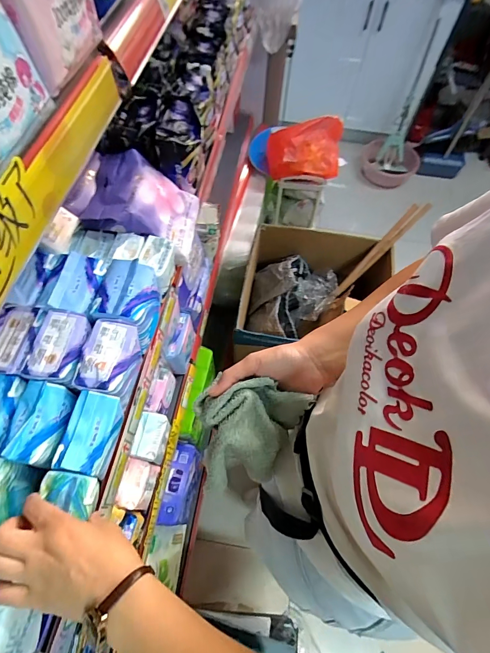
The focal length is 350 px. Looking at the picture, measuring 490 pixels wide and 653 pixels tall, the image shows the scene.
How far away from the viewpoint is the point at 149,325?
545 millimetres

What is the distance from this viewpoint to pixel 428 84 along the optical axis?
1.913 metres

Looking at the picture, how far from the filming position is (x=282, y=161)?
50.20 inches

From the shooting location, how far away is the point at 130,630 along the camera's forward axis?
28.6 cm

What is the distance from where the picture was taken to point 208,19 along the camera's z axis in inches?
31.85

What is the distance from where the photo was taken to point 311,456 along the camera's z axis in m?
0.375

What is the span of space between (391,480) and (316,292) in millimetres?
1147

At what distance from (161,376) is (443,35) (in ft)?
7.079

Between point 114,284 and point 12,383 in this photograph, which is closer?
point 12,383

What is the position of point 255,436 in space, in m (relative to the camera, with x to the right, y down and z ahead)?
(0.011, 0.124, 0.394)

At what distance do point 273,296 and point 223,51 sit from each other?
0.729 meters

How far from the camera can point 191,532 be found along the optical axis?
1.207m

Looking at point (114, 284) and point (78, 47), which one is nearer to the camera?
point (78, 47)

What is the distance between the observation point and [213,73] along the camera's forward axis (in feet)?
2.497

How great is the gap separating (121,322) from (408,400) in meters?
0.372

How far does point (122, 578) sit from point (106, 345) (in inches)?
10.30

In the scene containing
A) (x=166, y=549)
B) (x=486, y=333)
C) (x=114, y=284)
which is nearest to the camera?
(x=486, y=333)

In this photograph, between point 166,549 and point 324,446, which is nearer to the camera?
point 324,446

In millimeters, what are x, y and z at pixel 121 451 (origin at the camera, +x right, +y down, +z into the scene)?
(-184, 187, 525)

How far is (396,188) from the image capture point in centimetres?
213.8

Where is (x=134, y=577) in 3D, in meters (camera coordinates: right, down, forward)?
(-0.096, 0.220, 0.307)

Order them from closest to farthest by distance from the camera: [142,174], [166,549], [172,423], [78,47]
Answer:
[78,47]
[142,174]
[172,423]
[166,549]

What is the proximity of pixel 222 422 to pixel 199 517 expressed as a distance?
1.037 meters
